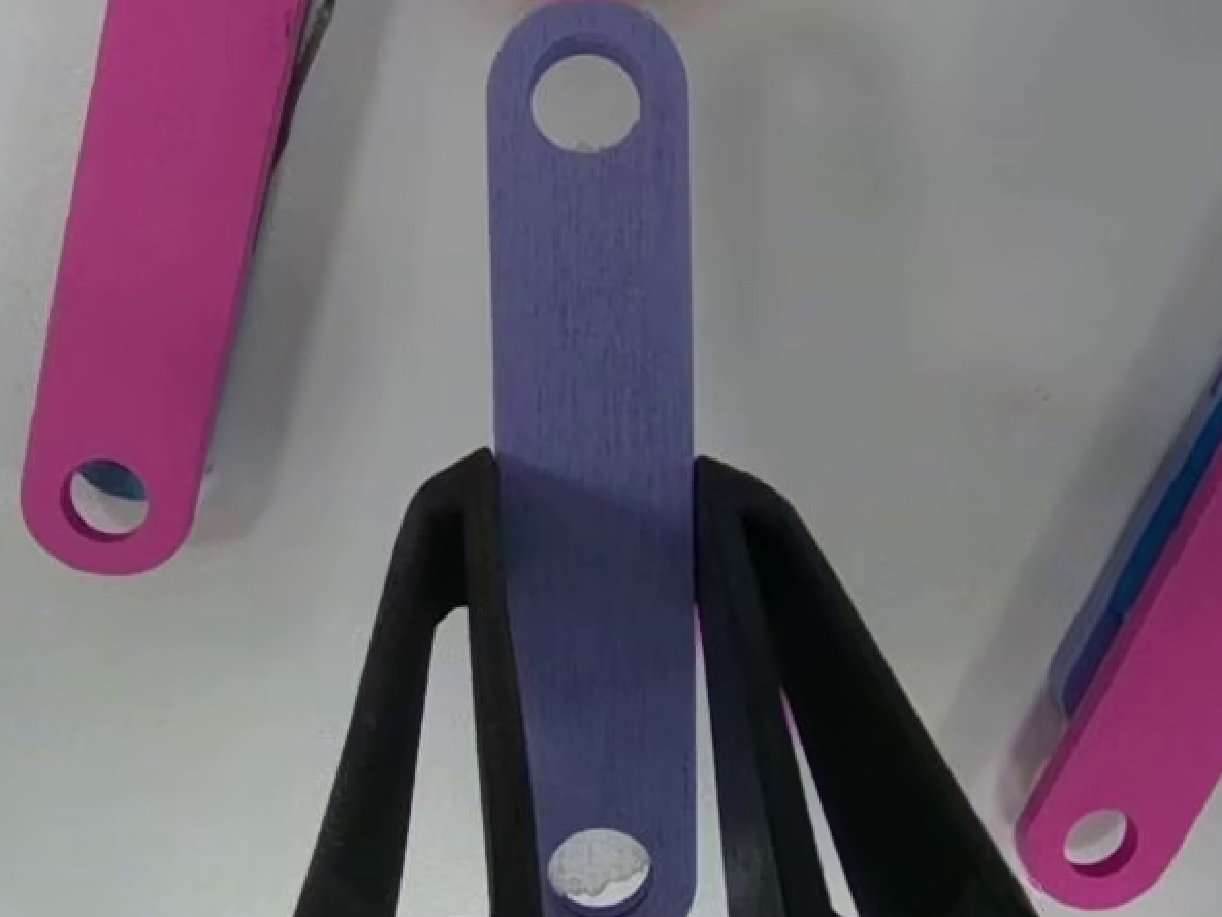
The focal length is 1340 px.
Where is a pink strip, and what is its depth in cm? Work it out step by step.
Position in the image: (182, 193)
Endpoints: (77, 168), (263, 205)
Size in pixels = sqrt((263 - 77)^2 + (205 - 168)^2) = 190 px
True size ≈ 2.1 cm
Depth = focal length * true size / size in pixels = 1340 * 2.1 / 190 = 14.8 cm
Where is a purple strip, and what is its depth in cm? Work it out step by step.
Position in the image: (591, 296)
Endpoints: (499, 485), (691, 482)
Size in pixels = sqrt((691 - 499)^2 + (485 - 482)^2) = 192 px
True size ≈ 1.8 cm
Depth = focal length * true size / size in pixels = 1340 * 1.8 / 192 = 12.6 cm
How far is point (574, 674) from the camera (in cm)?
12.7
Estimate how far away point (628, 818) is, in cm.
12.9
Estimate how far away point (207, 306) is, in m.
0.149
